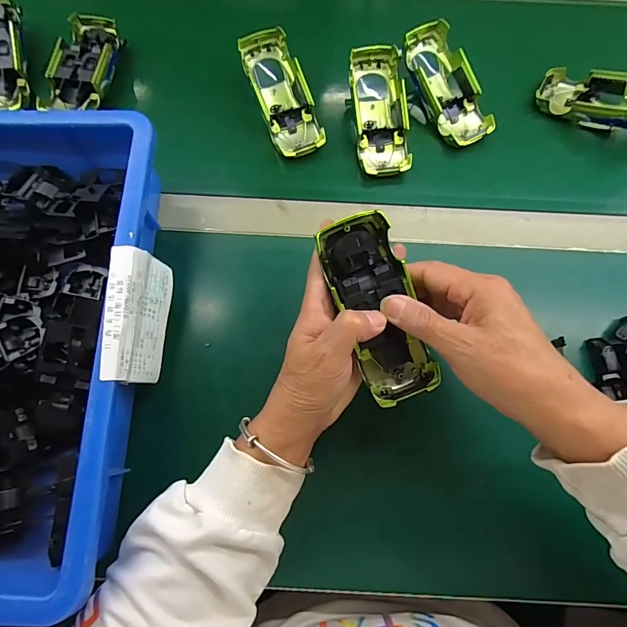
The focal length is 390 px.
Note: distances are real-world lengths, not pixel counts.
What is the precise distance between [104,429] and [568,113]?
1.772ft

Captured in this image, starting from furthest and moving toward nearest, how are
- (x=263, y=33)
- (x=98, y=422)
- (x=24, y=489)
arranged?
(x=263, y=33) > (x=24, y=489) > (x=98, y=422)

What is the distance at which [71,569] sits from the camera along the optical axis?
0.758 ft

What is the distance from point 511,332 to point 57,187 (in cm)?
40.1

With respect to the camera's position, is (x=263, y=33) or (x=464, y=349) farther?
(x=263, y=33)

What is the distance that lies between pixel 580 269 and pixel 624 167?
6.48 inches

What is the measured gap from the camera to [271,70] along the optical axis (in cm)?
42.4

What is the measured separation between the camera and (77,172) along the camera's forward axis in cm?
37.5

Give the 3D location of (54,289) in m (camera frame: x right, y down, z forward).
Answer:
(-0.228, -0.021, 0.339)

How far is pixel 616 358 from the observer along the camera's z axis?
0.335 m

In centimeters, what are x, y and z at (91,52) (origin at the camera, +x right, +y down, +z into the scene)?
(-24.0, -28.2, 41.7)

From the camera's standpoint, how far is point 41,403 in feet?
0.947

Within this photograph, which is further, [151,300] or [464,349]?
[151,300]

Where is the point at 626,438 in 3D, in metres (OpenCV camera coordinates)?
(0.164, 0.065, 0.202)

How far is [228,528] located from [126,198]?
252mm

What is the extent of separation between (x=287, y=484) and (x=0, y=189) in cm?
36.1

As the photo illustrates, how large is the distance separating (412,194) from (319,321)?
0.229 meters

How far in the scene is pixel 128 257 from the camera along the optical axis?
29.0 cm

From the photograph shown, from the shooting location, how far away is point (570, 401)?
209mm

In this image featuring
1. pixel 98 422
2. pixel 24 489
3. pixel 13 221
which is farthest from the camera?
pixel 13 221

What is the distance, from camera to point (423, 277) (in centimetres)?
26.8

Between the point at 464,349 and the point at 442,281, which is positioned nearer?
the point at 464,349

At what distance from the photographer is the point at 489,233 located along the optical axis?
38.4cm
